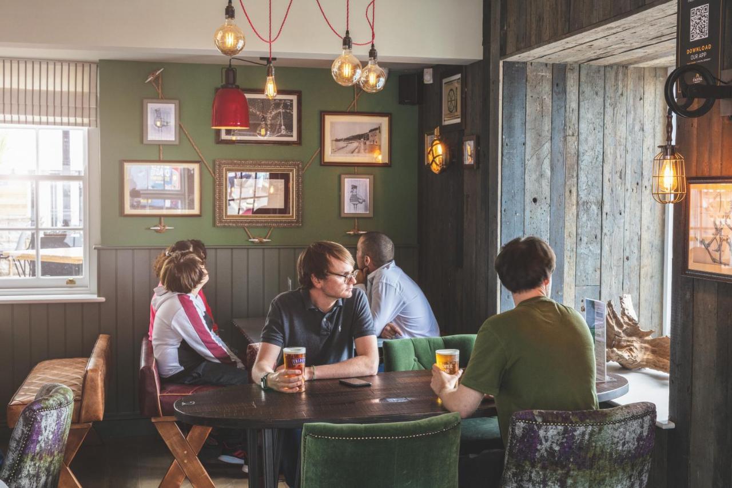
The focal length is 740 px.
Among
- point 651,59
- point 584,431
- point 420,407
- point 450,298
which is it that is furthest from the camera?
point 450,298

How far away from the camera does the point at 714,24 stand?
99.6 inches

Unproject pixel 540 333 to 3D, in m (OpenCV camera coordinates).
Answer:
(0.54, 0.28, 2.29)

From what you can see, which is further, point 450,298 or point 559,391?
point 450,298

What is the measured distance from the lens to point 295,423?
7.66ft

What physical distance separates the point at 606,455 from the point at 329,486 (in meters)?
0.82

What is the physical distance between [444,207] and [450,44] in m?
1.17

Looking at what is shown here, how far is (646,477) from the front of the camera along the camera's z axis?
2250mm

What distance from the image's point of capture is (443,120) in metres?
4.94

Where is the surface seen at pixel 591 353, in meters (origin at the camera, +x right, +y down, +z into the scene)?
(0.72, 0.35, 2.35)

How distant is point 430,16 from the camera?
4270 mm

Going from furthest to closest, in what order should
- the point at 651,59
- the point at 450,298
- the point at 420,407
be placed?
the point at 450,298 → the point at 651,59 → the point at 420,407

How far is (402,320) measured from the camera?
425cm

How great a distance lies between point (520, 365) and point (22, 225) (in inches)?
167

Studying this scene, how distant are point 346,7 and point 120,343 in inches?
108

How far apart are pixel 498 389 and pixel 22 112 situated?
13.6 ft

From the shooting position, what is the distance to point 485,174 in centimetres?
423

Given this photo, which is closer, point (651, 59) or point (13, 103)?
point (651, 59)

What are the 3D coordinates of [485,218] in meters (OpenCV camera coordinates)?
(0.69, -0.15, 4.23)

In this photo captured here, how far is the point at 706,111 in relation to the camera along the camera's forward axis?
2.50 m

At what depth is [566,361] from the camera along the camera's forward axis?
229cm

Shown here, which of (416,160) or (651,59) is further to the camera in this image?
(416,160)

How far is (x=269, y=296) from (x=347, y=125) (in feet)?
4.51
